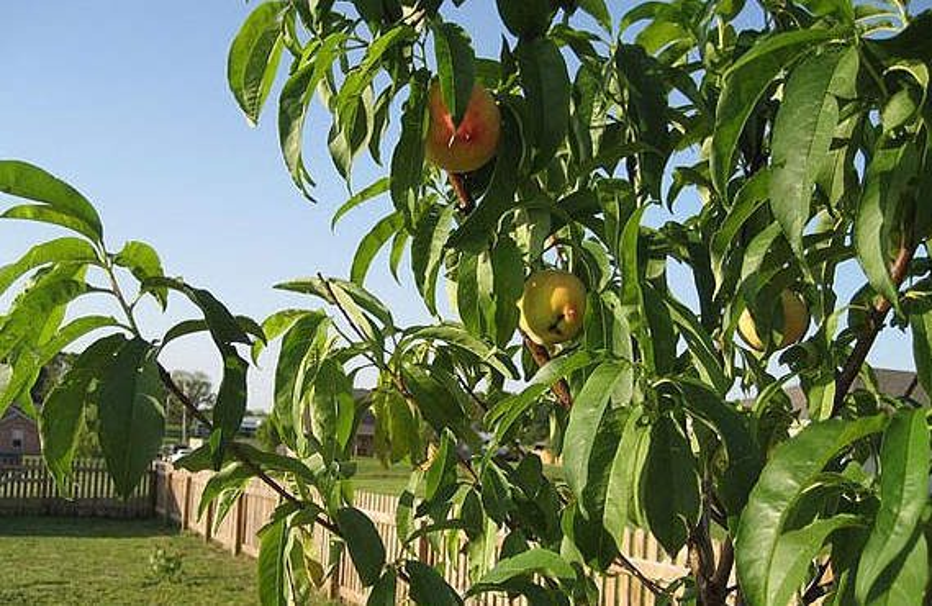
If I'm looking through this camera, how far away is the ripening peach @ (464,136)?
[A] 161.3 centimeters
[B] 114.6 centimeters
[B] 114.6 centimeters
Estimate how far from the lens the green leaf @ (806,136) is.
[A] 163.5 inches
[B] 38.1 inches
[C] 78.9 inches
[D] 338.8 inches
[B] 38.1 inches
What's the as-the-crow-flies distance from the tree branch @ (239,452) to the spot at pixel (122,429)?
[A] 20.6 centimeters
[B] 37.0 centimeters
[A] 20.6 centimeters
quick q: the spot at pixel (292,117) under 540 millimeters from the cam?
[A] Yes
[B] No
[B] No
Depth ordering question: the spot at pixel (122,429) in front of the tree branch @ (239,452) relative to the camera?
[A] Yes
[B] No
[A] Yes
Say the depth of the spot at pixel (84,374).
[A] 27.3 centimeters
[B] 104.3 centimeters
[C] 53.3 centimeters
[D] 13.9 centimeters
[B] 104.3 centimeters
